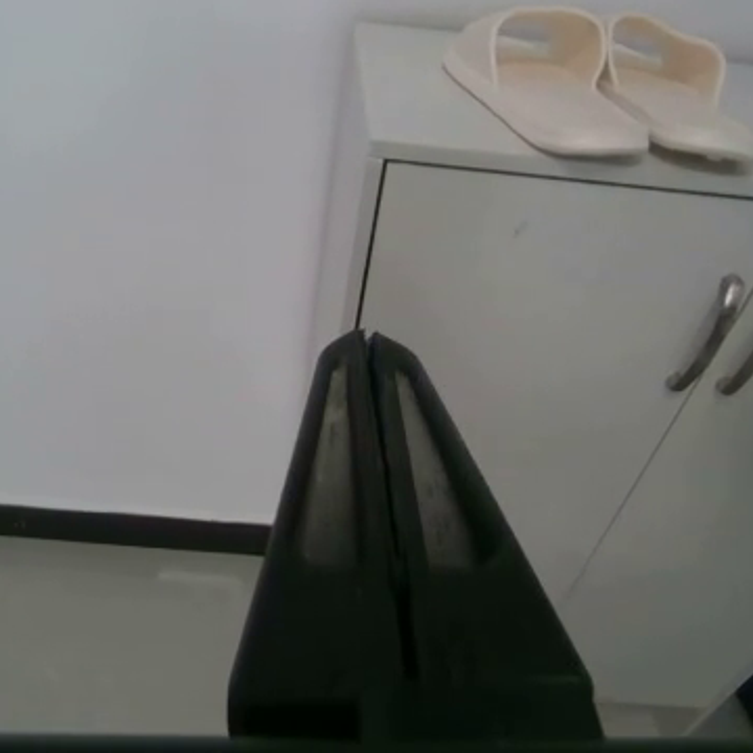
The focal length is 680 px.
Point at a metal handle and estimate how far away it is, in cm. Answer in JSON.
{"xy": [724, 310], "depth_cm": 39.3}
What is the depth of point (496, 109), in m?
0.377
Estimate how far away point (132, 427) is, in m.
0.815
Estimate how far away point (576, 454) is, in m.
0.483
